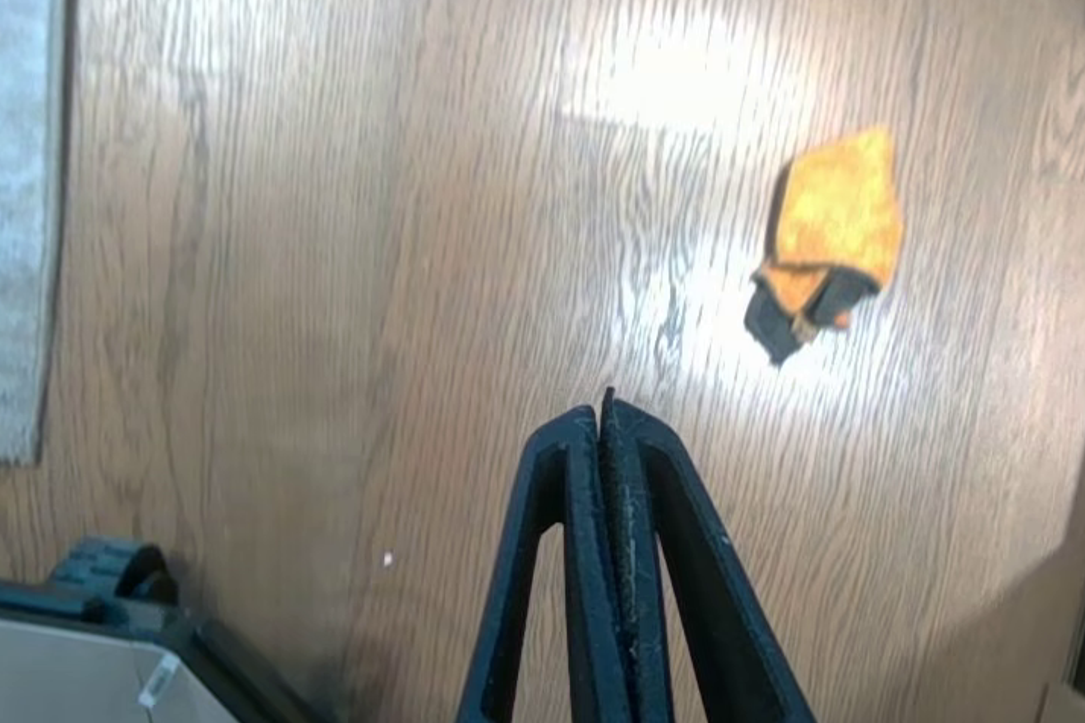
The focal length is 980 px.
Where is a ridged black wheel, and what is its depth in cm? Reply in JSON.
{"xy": [116, 567], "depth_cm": 74.6}
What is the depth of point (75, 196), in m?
0.81
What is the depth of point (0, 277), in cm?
80.5
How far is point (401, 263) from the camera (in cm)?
80.3
